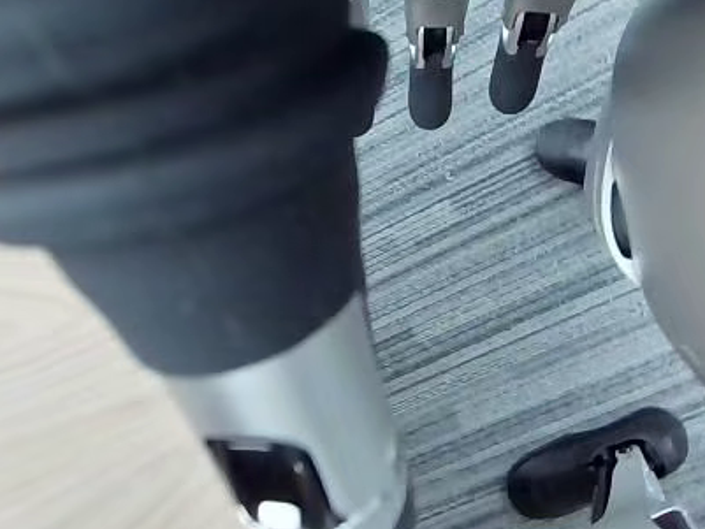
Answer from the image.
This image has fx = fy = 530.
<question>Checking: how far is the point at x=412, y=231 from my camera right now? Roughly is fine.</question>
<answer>60 centimetres.</answer>
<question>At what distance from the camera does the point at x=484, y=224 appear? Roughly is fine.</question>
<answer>58 centimetres.</answer>
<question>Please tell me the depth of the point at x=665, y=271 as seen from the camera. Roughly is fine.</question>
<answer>12 centimetres.</answer>
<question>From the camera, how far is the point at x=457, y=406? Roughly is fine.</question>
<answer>60 centimetres.</answer>
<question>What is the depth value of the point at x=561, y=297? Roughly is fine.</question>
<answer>56 centimetres.</answer>
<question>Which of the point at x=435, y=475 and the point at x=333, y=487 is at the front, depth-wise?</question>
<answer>The point at x=333, y=487.</answer>
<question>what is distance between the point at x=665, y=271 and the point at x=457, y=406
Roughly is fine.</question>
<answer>50 centimetres.</answer>
